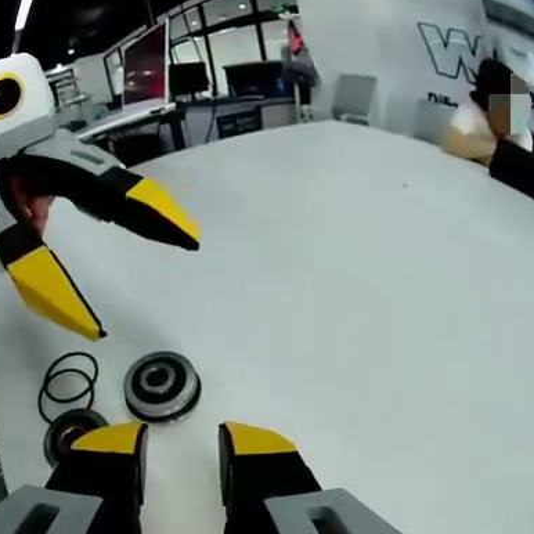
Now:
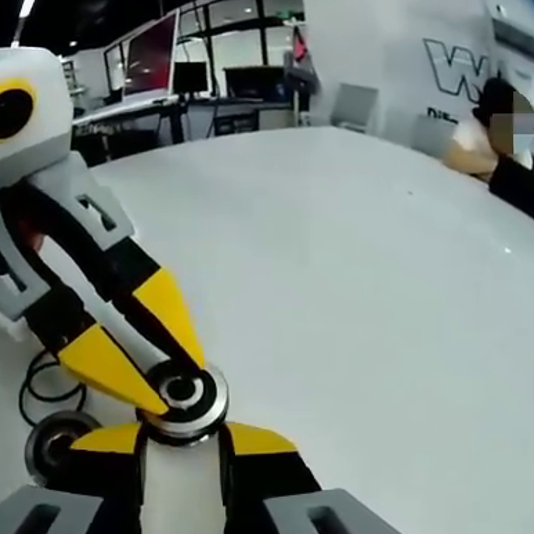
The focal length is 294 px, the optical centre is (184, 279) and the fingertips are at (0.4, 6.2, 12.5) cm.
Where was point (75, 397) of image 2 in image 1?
[85, 398]
